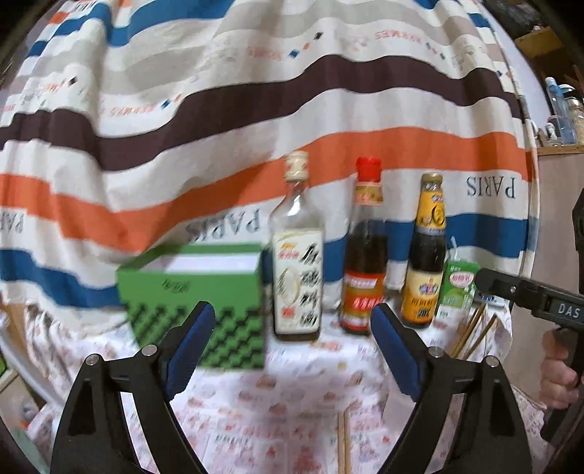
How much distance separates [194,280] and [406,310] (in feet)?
1.000

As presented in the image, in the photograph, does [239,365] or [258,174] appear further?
[258,174]

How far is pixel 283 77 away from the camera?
28.2 cm

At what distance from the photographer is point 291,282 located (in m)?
0.273

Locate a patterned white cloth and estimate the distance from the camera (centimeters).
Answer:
(299,408), 28.5 centimeters

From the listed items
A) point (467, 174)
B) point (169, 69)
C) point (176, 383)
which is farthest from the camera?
point (467, 174)

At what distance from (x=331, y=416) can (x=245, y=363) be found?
0.647ft

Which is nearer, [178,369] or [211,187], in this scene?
[178,369]

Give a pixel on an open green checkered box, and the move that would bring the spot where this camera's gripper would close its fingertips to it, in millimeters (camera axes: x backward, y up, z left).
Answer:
[228,293], offset (-82, -15, 61)

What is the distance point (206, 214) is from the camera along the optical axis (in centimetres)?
32.6

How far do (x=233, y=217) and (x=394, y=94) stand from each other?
0.314 meters

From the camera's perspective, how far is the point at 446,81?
0.246 metres

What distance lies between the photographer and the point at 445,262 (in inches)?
12.76

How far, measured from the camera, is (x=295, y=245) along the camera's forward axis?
0.865 feet

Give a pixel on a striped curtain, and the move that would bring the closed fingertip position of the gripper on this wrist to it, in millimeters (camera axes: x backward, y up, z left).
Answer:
(255, 109), offset (-141, 223, 49)

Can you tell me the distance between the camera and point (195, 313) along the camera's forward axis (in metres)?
0.094

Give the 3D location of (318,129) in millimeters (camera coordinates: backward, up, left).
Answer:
(-271, 151, -37)

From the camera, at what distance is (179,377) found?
63 millimetres

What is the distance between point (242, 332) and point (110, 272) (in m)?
0.232

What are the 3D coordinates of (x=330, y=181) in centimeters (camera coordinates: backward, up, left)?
(-28.1, 8.1, -5.1)
